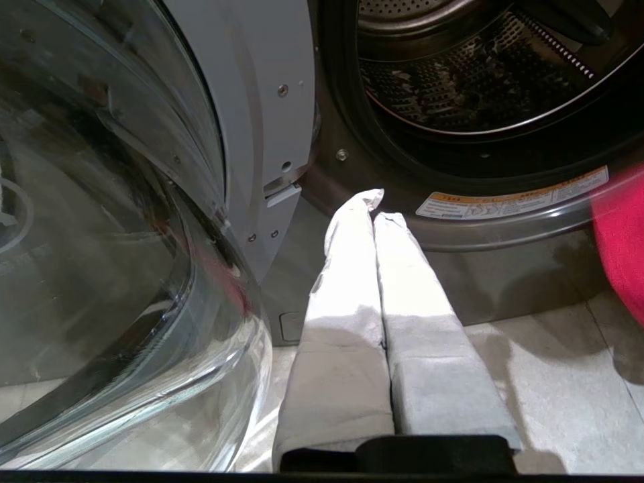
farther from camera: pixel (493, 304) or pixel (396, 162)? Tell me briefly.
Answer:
Pixel (493, 304) is the farther one.
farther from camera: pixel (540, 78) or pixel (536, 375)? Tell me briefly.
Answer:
Pixel (536, 375) is the farther one.
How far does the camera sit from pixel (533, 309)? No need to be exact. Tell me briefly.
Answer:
The camera is 32 in from pixel (533, 309).
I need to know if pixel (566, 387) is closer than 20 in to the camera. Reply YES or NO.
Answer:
NO
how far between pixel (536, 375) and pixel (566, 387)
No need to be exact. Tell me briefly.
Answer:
Around 2 in.
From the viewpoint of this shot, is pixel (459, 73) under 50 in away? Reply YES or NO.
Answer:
YES
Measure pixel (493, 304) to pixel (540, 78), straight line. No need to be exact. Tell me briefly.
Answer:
About 15 in.
